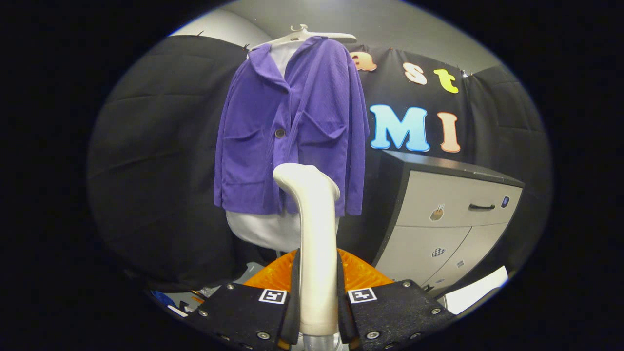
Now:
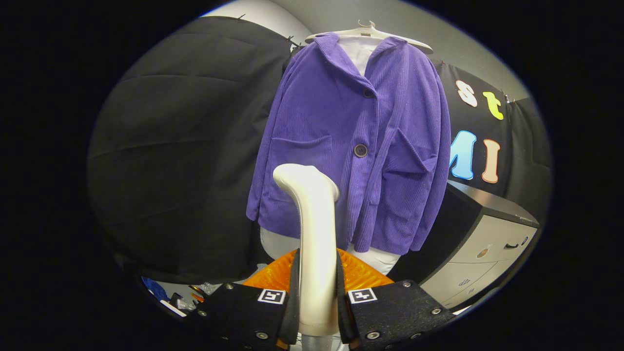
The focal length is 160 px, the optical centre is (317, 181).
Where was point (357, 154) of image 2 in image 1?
[277, 136]
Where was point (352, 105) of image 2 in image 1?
[274, 101]
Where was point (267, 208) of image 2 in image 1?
[226, 192]
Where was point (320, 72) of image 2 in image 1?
[253, 81]
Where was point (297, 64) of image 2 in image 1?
[238, 77]
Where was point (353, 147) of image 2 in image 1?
[274, 132]
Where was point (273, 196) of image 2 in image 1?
[228, 181]
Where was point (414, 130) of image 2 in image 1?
[323, 110]
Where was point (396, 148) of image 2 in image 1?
[305, 126]
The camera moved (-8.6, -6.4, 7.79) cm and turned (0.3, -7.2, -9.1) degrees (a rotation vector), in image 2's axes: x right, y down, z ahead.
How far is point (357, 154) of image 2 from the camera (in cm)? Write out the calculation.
In image 1: (277, 136)
Lens distortion: too large to triangulate
Depth ~ 23.7 cm
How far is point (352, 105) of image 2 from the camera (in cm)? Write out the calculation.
In image 1: (274, 101)
Lens distortion: too large to triangulate
Depth ~ 24.3 cm
